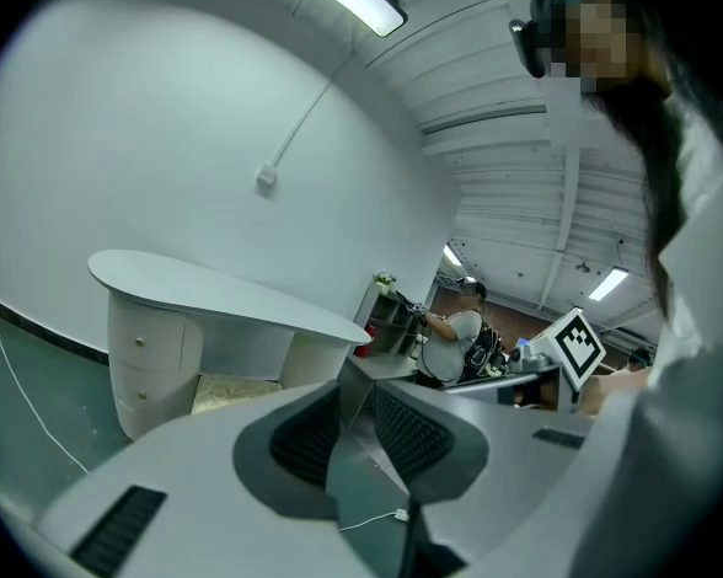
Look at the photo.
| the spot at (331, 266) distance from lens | 1266 mm |
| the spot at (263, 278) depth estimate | 1008 mm |
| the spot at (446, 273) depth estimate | 4572 mm |
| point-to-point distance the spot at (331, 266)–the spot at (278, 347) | 667 mm |
